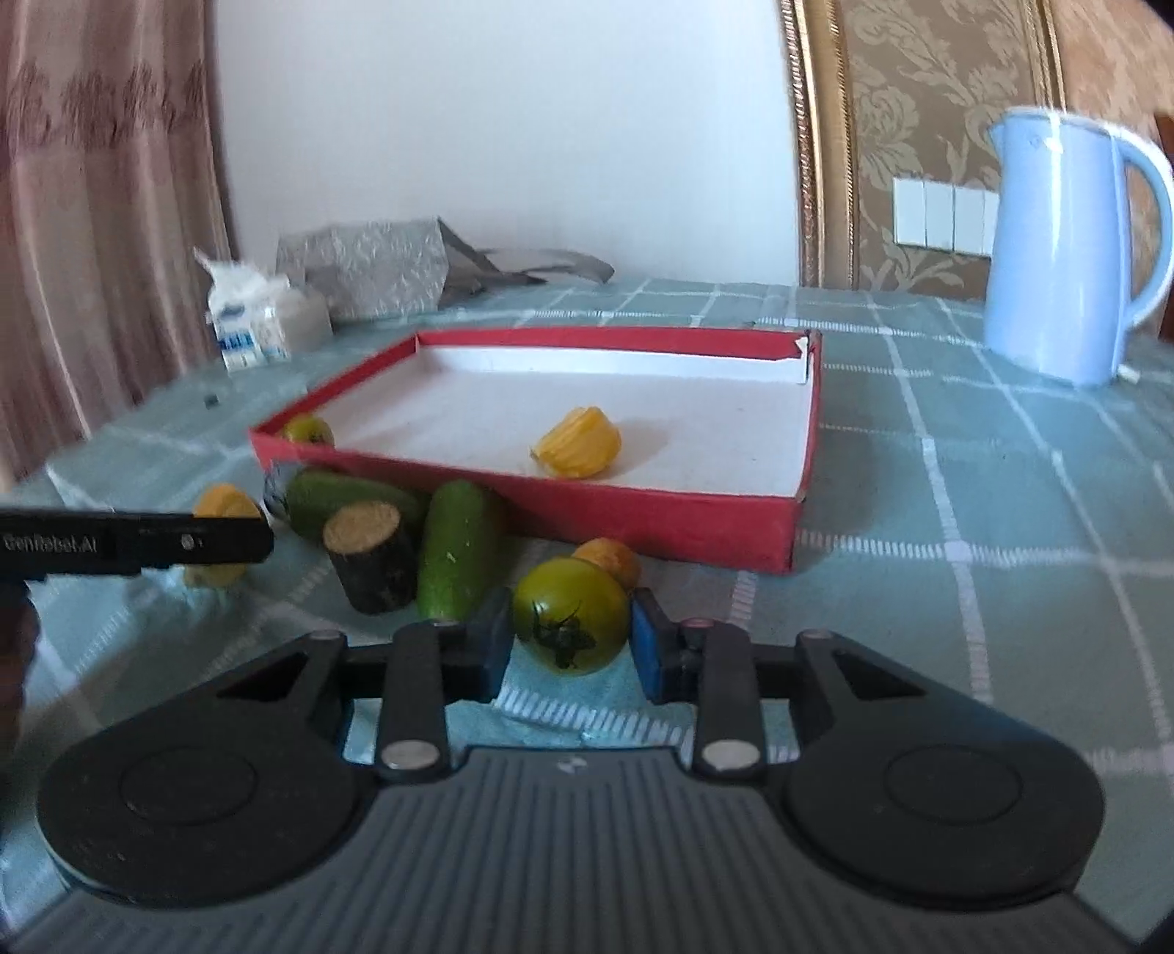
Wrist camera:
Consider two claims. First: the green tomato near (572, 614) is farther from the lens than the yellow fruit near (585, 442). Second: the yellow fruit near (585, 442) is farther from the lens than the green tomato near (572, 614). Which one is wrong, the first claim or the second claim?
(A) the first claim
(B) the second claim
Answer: A
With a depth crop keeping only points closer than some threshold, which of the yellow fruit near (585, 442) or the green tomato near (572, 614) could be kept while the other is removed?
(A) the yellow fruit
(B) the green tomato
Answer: B
